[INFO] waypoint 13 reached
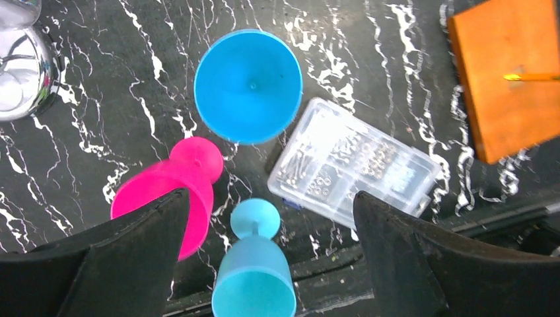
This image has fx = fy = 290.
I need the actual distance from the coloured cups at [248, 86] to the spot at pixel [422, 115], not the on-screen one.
249 millimeters
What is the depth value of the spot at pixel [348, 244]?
456 millimeters
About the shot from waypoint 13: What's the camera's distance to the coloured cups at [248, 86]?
335 millimeters
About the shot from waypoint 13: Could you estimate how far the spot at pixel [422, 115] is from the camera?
401 millimeters
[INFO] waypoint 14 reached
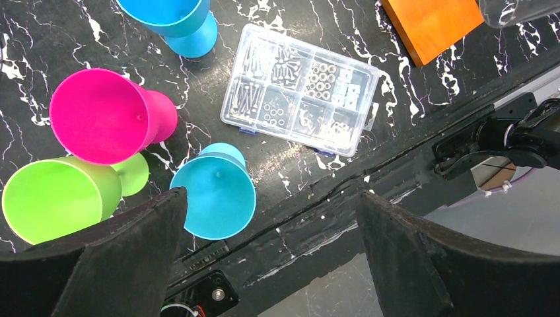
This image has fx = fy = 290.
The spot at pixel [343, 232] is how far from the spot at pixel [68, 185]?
391 millimeters
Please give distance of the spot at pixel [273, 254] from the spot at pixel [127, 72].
354 millimeters
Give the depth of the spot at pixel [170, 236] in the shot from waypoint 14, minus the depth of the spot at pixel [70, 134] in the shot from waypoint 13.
-252 millimeters
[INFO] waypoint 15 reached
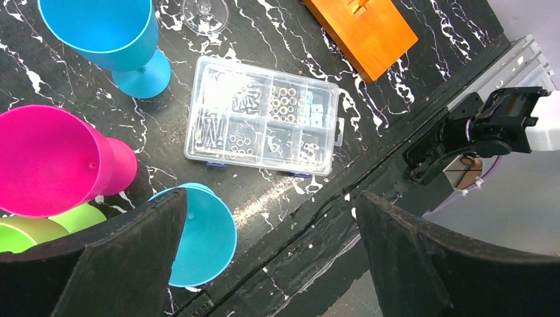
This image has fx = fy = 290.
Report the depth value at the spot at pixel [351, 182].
465 millimeters
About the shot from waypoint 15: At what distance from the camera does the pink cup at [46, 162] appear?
269 millimeters
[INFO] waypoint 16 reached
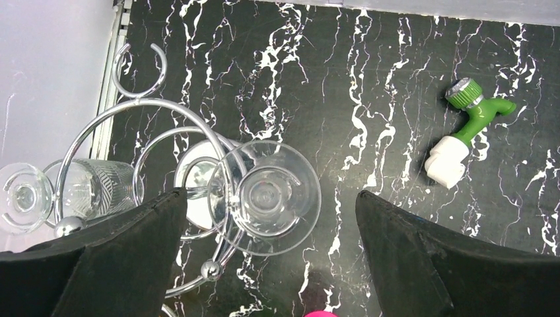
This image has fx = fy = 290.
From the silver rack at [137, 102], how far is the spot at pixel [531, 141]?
495 millimeters
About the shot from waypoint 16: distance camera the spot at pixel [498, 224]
396 millimeters
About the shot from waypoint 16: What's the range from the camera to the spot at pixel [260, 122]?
439 millimeters
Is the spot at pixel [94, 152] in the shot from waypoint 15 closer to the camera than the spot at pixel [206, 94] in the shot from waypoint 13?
No
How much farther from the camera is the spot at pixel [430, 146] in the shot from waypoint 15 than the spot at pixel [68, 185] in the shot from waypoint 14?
199 millimeters
